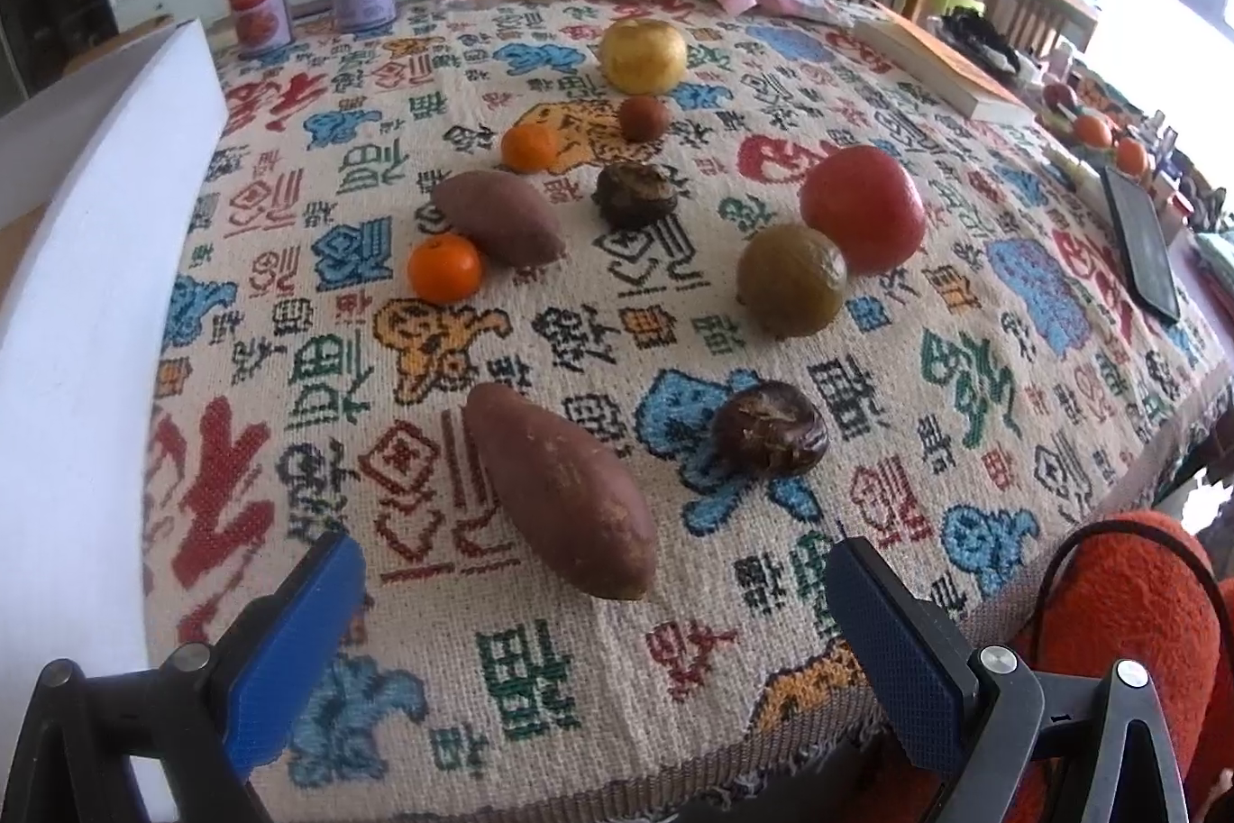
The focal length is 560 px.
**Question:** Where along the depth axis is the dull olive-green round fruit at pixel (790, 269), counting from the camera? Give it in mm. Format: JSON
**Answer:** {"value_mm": 211}

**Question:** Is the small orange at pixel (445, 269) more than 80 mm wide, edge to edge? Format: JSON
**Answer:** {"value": false}

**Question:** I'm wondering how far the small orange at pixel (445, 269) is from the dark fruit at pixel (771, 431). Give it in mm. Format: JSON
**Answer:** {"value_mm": 147}

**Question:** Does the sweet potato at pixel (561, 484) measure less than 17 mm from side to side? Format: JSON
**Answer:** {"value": false}

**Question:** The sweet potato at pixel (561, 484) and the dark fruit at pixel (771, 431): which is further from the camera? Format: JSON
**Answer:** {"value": "dark fruit"}

